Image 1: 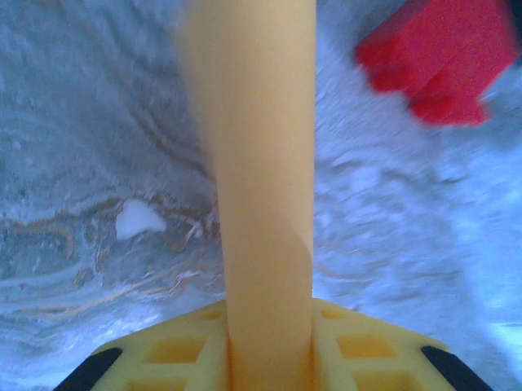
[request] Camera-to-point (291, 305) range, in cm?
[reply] 6.3 cm.
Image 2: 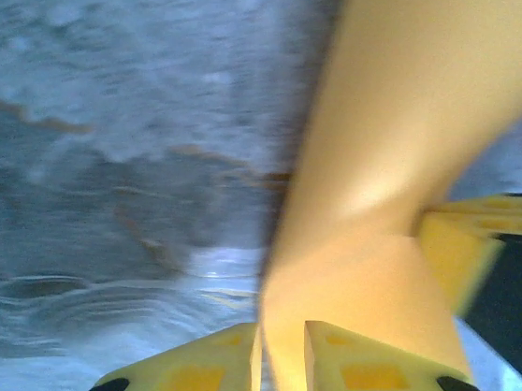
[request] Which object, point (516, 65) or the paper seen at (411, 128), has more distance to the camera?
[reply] Point (516, 65) is the more distant one.
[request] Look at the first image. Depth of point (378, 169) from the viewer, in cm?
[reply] Estimated at 20.3 cm.
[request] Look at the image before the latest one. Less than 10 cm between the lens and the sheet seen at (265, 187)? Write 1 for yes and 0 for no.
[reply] 1
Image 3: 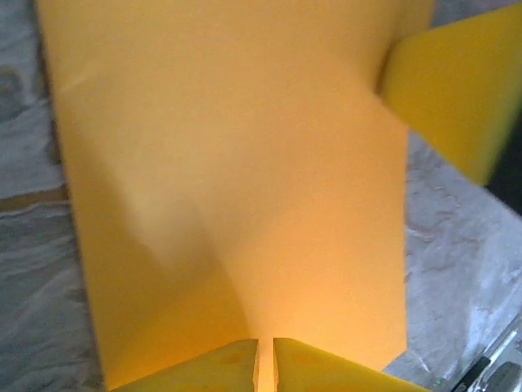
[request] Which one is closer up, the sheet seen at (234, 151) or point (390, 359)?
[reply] The sheet seen at (234, 151), I think.
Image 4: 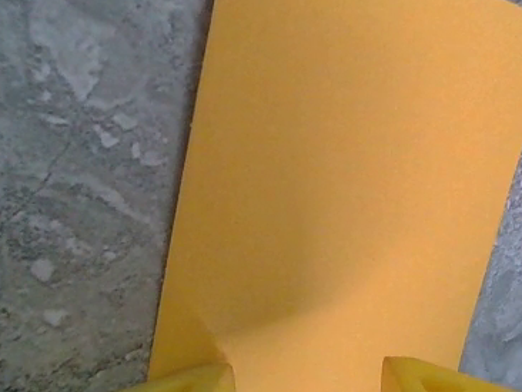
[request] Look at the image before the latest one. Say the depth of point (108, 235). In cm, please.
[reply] It's about 6.4 cm away.
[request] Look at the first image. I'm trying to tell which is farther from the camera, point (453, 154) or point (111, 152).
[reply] Point (453, 154), it's more distant.
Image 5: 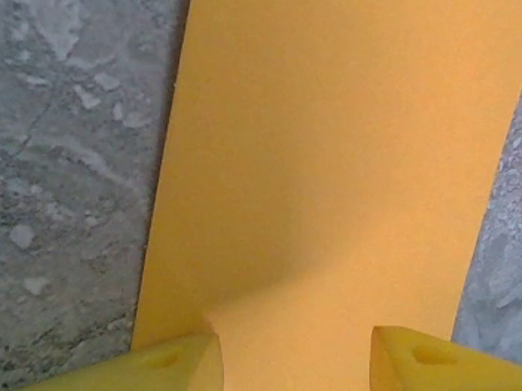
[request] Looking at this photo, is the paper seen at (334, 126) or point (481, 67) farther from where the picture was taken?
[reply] Farther: point (481, 67)
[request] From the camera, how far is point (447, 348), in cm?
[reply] Maybe 8.1 cm.
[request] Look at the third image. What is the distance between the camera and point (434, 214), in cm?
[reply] Close to 16.6 cm.
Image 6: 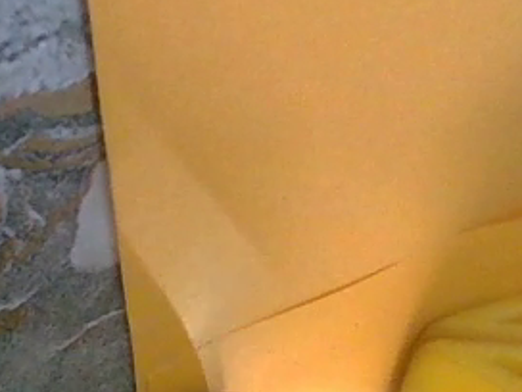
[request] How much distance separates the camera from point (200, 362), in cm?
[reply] The camera is 8.9 cm from point (200, 362).
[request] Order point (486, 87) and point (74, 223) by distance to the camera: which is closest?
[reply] Point (74, 223) is nearer.
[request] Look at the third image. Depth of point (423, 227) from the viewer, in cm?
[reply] Estimated at 16.2 cm.
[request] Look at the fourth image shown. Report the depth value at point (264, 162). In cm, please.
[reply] Approximately 8.2 cm.
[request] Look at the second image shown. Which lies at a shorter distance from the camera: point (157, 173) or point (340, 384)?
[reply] Going with point (340, 384).
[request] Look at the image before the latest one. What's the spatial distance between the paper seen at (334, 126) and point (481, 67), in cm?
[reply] That's roughly 4.5 cm.
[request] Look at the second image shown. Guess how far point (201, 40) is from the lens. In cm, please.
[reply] Somewhere near 8.0 cm.
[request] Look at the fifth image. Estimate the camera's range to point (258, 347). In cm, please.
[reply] It's 10.2 cm away.
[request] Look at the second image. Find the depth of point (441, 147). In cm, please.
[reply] 13.5 cm or so.
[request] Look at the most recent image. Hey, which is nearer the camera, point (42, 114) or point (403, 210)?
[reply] Point (42, 114), I think.
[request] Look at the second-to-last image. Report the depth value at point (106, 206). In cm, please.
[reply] Close to 7.3 cm.
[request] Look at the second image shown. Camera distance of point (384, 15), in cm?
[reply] 10.1 cm, roughly.
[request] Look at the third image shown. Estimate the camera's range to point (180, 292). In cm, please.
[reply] About 8.0 cm from the camera.
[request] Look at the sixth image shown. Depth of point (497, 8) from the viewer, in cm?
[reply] It's roughly 9.3 cm from the lens.
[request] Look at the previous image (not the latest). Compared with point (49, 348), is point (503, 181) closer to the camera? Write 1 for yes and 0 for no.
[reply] 0
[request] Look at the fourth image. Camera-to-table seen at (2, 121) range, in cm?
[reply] That's 5.9 cm.
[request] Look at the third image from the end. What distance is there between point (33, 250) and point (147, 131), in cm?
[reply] My estimate is 1.9 cm.
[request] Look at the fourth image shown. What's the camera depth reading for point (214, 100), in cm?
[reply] Somewhere near 7.4 cm.
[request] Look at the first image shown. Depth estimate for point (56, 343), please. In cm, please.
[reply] The camera is 14.0 cm from point (56, 343).
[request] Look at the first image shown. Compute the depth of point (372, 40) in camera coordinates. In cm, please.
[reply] Estimated at 16.9 cm.
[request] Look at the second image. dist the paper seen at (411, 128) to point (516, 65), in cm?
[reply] Roughly 6.8 cm in a straight line.
